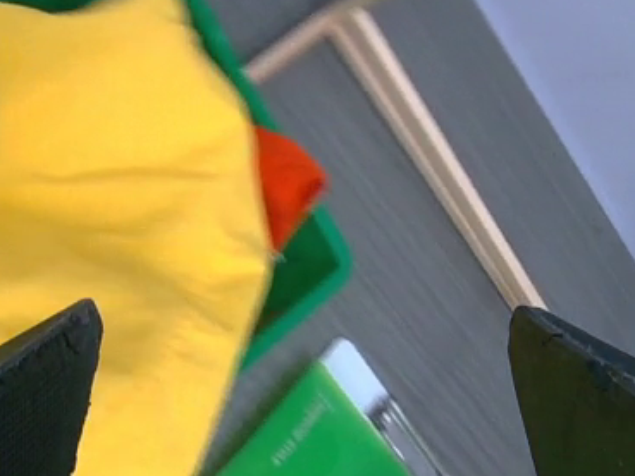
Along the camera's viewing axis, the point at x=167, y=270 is 303 mm out.
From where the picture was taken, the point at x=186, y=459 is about 272 mm away.
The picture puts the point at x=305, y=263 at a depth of 456 mm.
